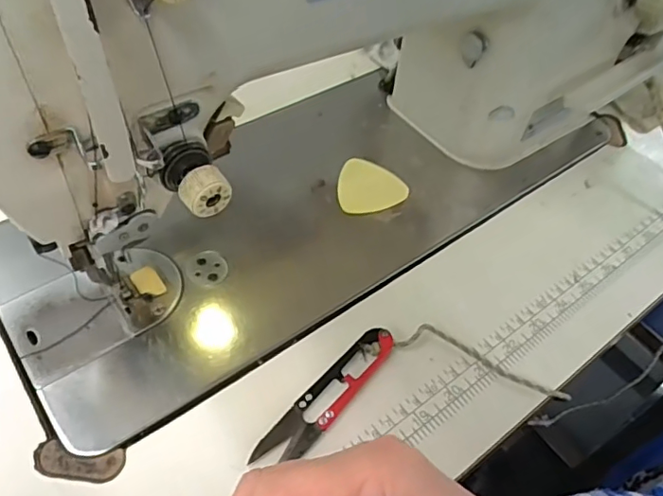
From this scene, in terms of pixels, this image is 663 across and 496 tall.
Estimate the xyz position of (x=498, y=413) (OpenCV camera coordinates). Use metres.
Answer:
(0.113, 0.112, 0.378)

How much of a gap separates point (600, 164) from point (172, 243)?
0.350 m

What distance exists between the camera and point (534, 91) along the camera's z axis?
0.409m

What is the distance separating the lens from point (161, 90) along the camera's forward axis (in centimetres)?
21.2

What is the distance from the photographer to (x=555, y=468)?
3.126ft

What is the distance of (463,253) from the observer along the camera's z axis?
0.386 metres

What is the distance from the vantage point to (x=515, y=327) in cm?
35.4

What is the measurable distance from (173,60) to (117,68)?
2.0 cm

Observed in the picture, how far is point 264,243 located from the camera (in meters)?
0.390

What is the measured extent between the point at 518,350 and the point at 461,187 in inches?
5.63

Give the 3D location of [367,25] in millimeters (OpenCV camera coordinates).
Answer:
(16, -103, 259)

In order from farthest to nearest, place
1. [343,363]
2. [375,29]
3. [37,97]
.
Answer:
[343,363]
[375,29]
[37,97]

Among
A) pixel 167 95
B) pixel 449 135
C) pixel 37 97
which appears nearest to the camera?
pixel 37 97

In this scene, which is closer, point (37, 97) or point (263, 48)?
point (37, 97)

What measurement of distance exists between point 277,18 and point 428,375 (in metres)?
0.211

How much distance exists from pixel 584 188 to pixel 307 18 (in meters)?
0.301

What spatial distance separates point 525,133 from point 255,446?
1.015 ft

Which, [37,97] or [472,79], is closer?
[37,97]

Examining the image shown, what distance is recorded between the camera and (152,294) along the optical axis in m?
0.342

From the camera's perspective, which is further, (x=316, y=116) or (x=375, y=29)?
(x=316, y=116)

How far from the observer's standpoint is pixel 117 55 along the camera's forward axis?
0.197 m

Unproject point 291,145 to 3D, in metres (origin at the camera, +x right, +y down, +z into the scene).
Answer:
(-0.032, -0.082, 0.444)

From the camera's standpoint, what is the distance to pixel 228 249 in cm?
38.2
